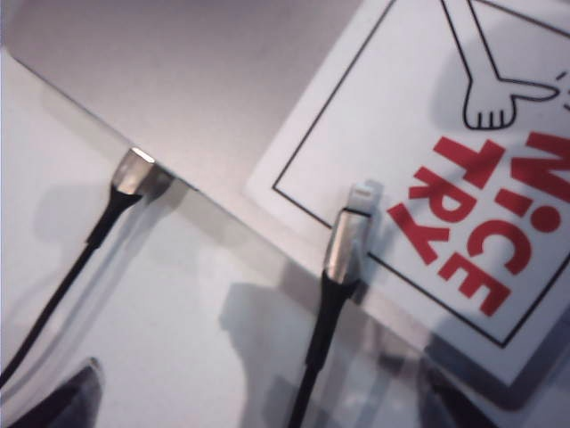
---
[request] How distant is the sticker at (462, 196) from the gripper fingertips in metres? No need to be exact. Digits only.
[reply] 0.07
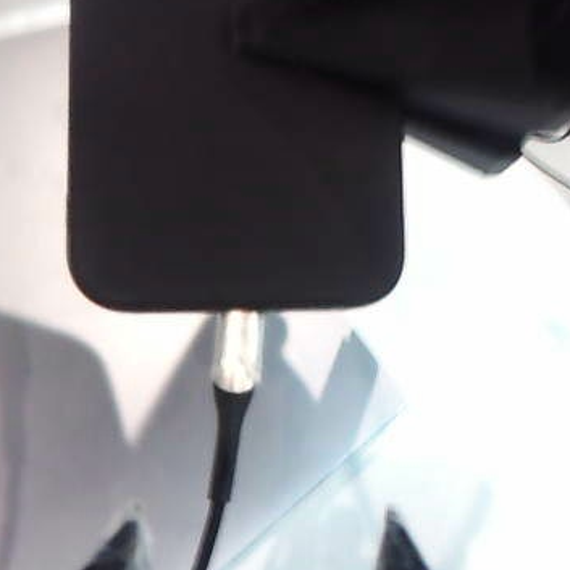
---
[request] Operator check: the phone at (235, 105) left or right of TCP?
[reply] left
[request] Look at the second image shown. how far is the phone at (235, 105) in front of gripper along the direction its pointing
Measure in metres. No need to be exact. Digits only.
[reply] 0.10
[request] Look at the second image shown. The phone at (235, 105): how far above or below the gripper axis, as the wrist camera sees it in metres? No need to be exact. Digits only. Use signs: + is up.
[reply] 0.03
